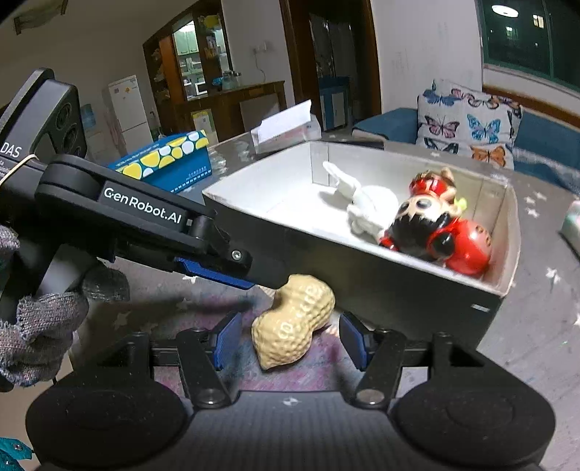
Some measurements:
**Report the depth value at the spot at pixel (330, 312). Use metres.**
0.188m

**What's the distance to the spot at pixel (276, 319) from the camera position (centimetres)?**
16.7cm

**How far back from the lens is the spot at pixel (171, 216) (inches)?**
4.0in

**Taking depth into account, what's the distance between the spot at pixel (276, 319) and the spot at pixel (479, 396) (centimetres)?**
13.5cm

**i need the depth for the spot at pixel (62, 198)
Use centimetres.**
7.5cm

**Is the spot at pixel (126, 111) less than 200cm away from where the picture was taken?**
No

